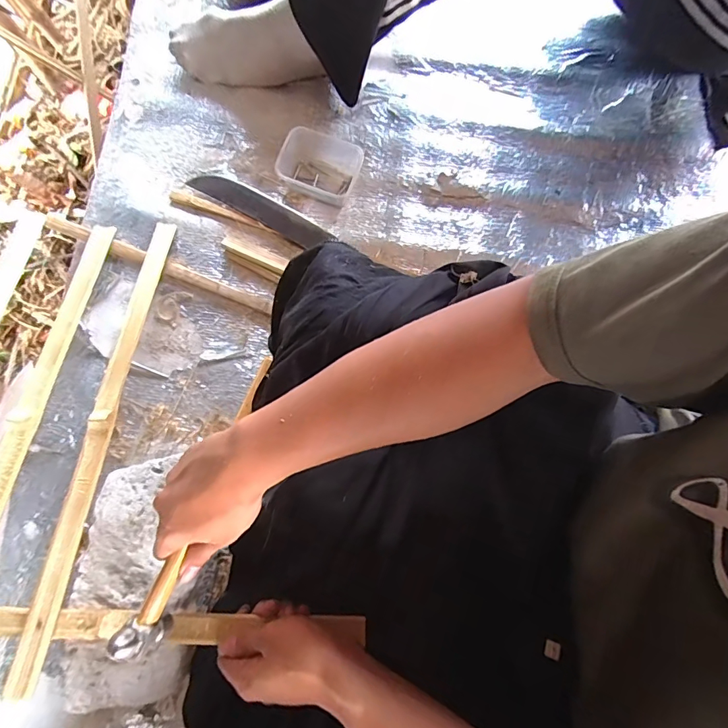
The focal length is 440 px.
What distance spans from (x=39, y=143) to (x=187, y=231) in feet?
2.920

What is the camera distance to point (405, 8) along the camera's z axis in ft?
1.717

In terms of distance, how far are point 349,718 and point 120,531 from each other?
270 mm

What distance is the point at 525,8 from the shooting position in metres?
0.802

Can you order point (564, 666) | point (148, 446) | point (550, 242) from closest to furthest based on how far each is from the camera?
point (564, 666)
point (148, 446)
point (550, 242)

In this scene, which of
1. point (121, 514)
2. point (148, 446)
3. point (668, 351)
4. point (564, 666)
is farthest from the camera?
point (148, 446)

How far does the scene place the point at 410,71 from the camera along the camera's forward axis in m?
0.663

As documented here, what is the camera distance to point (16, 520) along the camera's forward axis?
20.79 inches

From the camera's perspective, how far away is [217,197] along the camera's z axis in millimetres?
604

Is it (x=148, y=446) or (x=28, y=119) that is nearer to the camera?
(x=148, y=446)

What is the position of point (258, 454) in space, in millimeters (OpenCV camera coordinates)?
(-78, 66, 324)

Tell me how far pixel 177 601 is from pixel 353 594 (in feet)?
0.557

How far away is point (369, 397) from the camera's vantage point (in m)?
0.308

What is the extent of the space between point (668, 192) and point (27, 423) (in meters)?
0.874

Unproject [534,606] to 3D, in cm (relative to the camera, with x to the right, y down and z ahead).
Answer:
(14.5, 20.6, 37.2)

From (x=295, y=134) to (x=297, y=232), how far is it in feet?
0.422

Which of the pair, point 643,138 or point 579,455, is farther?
point 643,138

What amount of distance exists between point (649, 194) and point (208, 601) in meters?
0.785

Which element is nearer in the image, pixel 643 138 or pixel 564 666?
pixel 564 666

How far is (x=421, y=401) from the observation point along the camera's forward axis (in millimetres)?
309

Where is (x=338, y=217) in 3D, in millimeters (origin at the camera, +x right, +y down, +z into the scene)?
(-36, -207, 619)

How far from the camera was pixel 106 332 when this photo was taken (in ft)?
1.882

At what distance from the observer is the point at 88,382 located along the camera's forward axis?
0.560 metres
